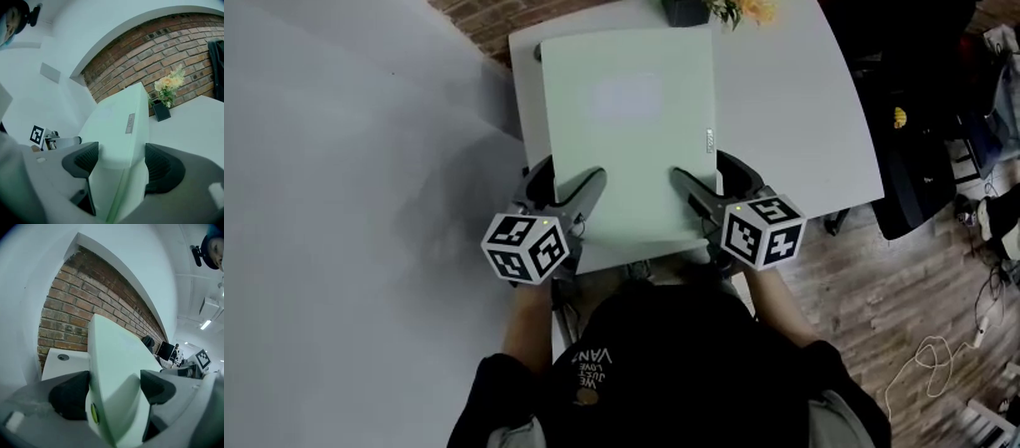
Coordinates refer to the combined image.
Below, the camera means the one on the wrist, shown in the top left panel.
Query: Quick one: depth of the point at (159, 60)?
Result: 31.1 cm.
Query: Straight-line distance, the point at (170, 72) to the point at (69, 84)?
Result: 81.4 cm.
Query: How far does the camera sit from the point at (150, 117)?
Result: 45.8 cm.
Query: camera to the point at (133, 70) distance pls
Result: 42.2 cm.
